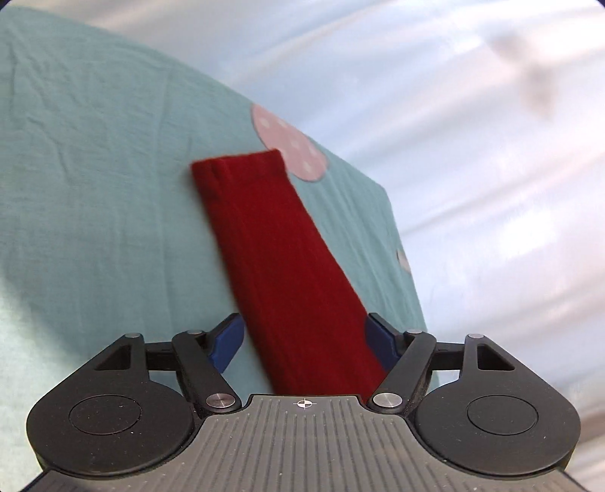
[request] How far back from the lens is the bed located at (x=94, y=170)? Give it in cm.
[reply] Roughly 12.4 cm
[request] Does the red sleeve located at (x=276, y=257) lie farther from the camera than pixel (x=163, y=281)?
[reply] Yep
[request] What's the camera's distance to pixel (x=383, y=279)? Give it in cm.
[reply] Roughly 36.7 cm
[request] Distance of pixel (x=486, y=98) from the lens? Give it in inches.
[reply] Roughly 14.0 in
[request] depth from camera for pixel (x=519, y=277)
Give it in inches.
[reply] Roughly 13.9 in
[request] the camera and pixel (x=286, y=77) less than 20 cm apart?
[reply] Nope
